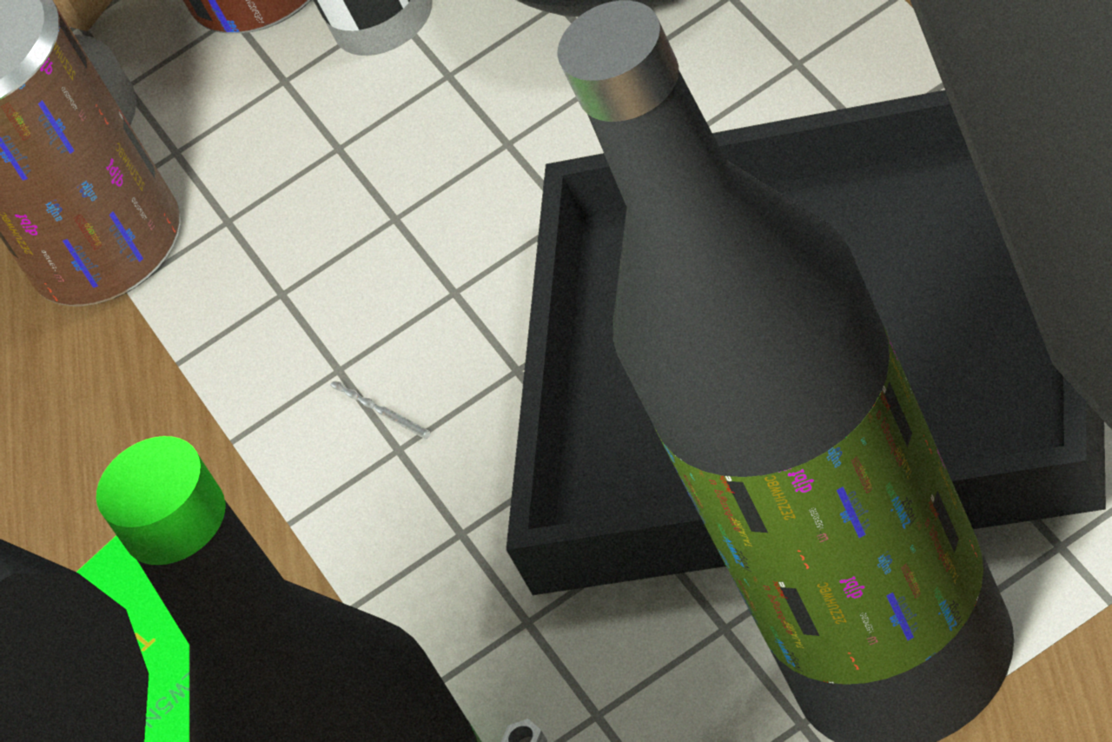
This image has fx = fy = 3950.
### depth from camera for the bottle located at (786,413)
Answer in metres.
The bottle located at (786,413) appears at a camera distance of 1.16 meters.

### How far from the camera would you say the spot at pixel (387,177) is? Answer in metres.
Along the camera's viewing axis, the spot at pixel (387,177) is 1.54 meters out.

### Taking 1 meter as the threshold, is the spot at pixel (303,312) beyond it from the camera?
Yes.

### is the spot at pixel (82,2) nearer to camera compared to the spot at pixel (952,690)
No.

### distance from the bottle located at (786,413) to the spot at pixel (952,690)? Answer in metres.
In the real scene, the bottle located at (786,413) and the spot at pixel (952,690) are separated by 0.15 meters, point to point.

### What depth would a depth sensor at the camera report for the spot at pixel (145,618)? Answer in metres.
Along the camera's viewing axis, the spot at pixel (145,618) is 1.42 meters out.

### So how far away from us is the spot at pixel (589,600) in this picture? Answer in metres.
Along the camera's viewing axis, the spot at pixel (589,600) is 1.37 meters out.

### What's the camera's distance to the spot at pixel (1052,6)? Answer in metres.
Measured from the camera, the spot at pixel (1052,6) is 0.97 meters away.

